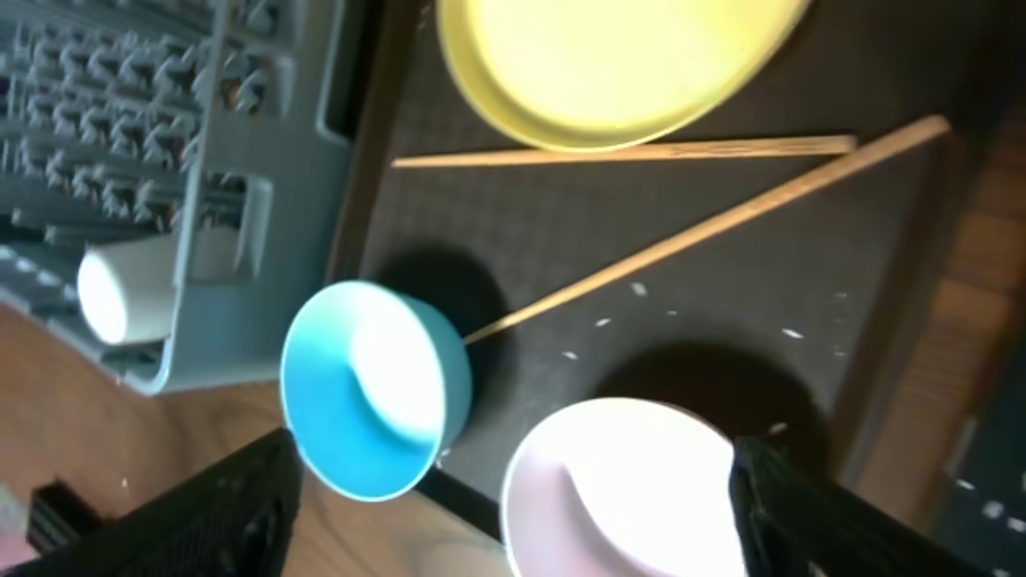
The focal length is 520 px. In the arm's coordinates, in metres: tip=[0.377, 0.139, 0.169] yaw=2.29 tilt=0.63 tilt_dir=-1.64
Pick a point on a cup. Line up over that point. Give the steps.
Cup: pixel (125, 270)
Going straight down, the gripper lands at: (674, 360)
Offset right in the image: about -0.287 m
Offset up in the image: about 0.044 m
Image right, in the arm's axes = (cos(yaw), sin(yaw)) = (cos(2.29), sin(2.29)) = (-0.659, 0.752)
Image up, in the arm's axes = (-sin(yaw), cos(yaw)) = (-0.752, -0.659)
Move = offset right * image right + offset up * image up = -0.287 * (-0.659, 0.752) + 0.044 * (-0.752, -0.659) = (0.156, -0.245) m
Goal = tip + move = (0.377, 0.139) + (0.156, -0.245) = (0.533, -0.106) m
Length of the move = sqrt(0.156^2 + (-0.245)^2) = 0.290 m
Lined up already (within 0.02 m)? 0.290 >= 0.02, so no
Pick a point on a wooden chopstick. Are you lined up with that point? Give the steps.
Wooden chopstick: pixel (932, 127)
Going straight down, the gripper lands at: (674, 360)
Offset right in the image: about 0.098 m
Offset up in the image: about 0.099 m
Image right, in the arm's axes = (cos(yaw), sin(yaw)) = (cos(2.29), sin(2.29)) = (-0.659, 0.752)
Image up, in the arm's axes = (-sin(yaw), cos(yaw)) = (-0.752, -0.659)
Move = offset right * image right + offset up * image up = 0.098 * (-0.659, 0.752) + 0.099 * (-0.752, -0.659) = (-0.139, 0.008) m
Goal = tip + move = (0.377, 0.139) + (-0.139, 0.008) = (0.238, 0.147) m
Length of the move = sqrt((-0.139)^2 + 0.008^2) = 0.139 m
Lined up (within 0.02 m)? 0.139 >= 0.02, so no
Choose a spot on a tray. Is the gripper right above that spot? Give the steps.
Tray: pixel (757, 334)
Going straight down, the gripper lands at: (674, 360)
Offset right in the image: about 0.036 m
Offset up in the image: about 0.014 m
Image right, in the arm's axes = (cos(yaw), sin(yaw)) = (cos(2.29), sin(2.29)) = (-0.659, 0.752)
Image up, in the arm's axes = (-sin(yaw), cos(yaw)) = (-0.752, -0.659)
Move = offset right * image right + offset up * image up = 0.036 * (-0.659, 0.752) + 0.014 * (-0.752, -0.659) = (-0.034, 0.018) m
Goal = tip + move = (0.377, 0.139) + (-0.034, 0.018) = (0.343, 0.157) m
Length of the move = sqrt((-0.034)^2 + 0.018^2) = 0.038 m
Lined up (within 0.02 m)? 0.038 >= 0.02, so no
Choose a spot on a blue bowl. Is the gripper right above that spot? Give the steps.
Blue bowl: pixel (375, 366)
Going straight down, the gripper lands at: (674, 360)
Offset right in the image: about -0.185 m
Offset up in the image: about -0.016 m
Image right, in the arm's axes = (cos(yaw), sin(yaw)) = (cos(2.29), sin(2.29)) = (-0.659, 0.752)
Image up, in the arm's axes = (-sin(yaw), cos(yaw)) = (-0.752, -0.659)
Move = offset right * image right + offset up * image up = -0.185 * (-0.659, 0.752) + (-0.016) * (-0.752, -0.659) = (0.134, -0.129) m
Goal = tip + move = (0.377, 0.139) + (0.134, -0.129) = (0.511, 0.010) m
Length of the move = sqrt(0.134^2 + (-0.129)^2) = 0.186 m
Lined up (within 0.02 m)? 0.186 >= 0.02, so no
